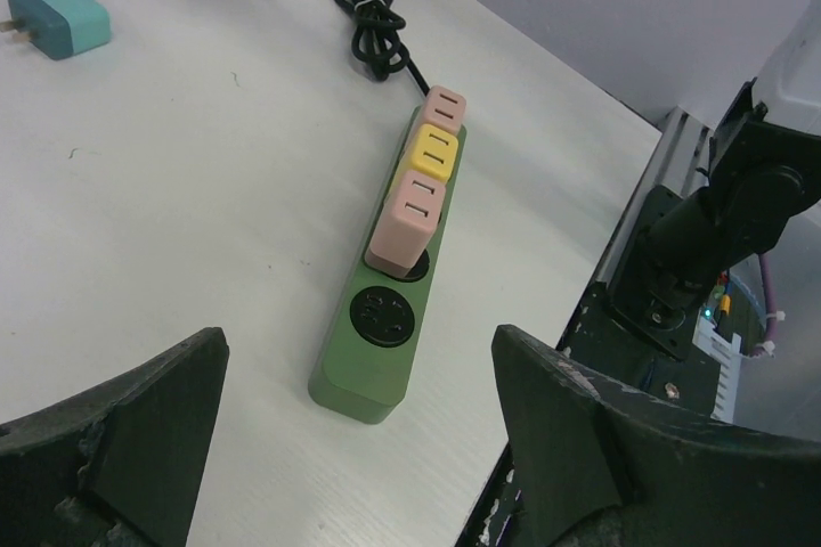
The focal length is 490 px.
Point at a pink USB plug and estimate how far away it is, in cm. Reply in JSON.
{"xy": [406, 225], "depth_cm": 24.6}
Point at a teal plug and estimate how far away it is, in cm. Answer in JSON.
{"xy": [64, 25], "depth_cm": 31.6}
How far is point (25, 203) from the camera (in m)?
0.267
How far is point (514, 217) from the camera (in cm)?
39.5
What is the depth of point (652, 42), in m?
0.598
